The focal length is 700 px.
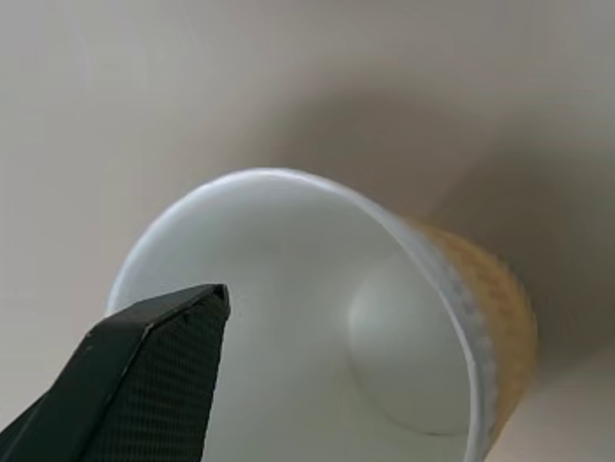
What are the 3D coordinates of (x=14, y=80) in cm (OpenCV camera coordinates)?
(-11.3, -5.9, 28.5)

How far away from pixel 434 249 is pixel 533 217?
0.247 feet

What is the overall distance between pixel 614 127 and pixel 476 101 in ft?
0.12

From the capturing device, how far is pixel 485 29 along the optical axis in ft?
0.60

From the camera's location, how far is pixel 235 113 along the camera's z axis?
22.5cm

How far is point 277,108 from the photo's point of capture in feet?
0.71

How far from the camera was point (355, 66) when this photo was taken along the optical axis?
0.20 m

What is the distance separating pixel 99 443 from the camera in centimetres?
6.5

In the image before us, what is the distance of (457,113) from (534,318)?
59 mm

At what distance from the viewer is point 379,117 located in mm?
199

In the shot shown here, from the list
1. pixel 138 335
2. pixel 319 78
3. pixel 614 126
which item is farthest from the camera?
pixel 319 78

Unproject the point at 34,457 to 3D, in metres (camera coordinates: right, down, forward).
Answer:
(-0.024, 0.020, 0.063)

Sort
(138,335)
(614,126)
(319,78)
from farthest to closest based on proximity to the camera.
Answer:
(319,78) → (614,126) → (138,335)

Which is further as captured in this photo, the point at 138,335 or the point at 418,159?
the point at 418,159

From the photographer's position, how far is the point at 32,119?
0.920 feet

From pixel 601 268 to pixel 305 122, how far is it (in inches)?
3.77

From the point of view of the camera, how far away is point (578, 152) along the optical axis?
0.17 m

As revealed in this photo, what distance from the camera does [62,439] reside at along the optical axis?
64 mm

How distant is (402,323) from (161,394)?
111 millimetres

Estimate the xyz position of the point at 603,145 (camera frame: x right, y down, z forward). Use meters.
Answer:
(0.074, -0.021, 0.167)

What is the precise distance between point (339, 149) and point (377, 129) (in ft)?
0.04

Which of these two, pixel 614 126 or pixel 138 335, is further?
pixel 614 126
